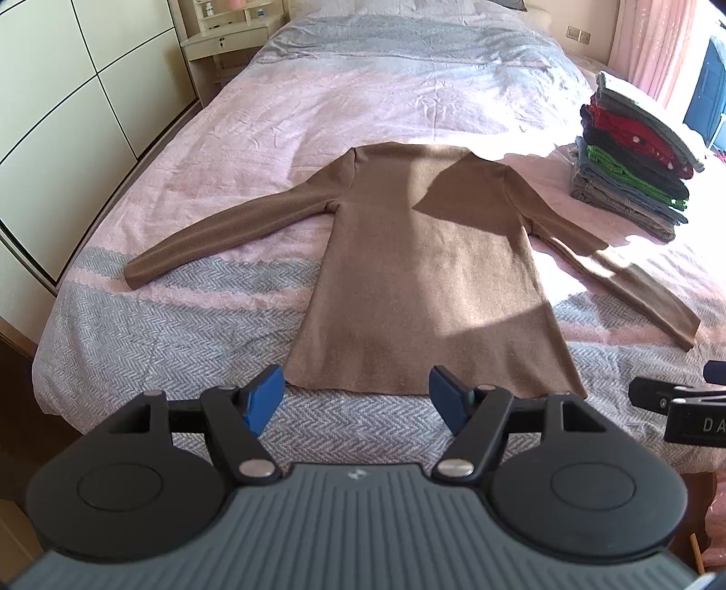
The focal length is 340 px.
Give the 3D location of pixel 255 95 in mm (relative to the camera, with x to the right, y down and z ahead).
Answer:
(-324, -618, 898)

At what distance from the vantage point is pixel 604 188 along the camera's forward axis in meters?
0.56

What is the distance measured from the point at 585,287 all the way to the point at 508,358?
0.732 ft

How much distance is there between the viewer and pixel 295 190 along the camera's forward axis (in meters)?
0.61

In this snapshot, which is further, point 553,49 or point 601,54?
point 601,54

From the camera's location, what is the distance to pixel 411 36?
1.11 m

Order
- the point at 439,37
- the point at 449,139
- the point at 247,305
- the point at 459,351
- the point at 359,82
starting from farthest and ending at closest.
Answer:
the point at 439,37 → the point at 359,82 → the point at 449,139 → the point at 247,305 → the point at 459,351

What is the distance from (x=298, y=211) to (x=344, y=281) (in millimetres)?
177

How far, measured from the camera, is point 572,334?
0.42 m

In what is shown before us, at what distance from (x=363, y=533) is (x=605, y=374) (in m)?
0.48

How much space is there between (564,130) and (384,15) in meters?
0.96

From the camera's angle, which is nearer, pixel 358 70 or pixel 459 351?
pixel 459 351

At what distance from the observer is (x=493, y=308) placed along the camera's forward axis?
44.1 cm

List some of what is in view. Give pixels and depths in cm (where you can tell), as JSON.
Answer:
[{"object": "long brown knit sweater", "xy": [431, 281], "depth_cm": 47.0}, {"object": "wardrobe", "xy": [68, 114]}, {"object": "bed", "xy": [385, 104], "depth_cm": 81.8}]

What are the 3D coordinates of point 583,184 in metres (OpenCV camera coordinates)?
(0.492, -0.239, 0.594)

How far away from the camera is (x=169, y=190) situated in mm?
674

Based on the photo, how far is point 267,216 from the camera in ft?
1.82

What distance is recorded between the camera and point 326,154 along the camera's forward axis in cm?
69.3
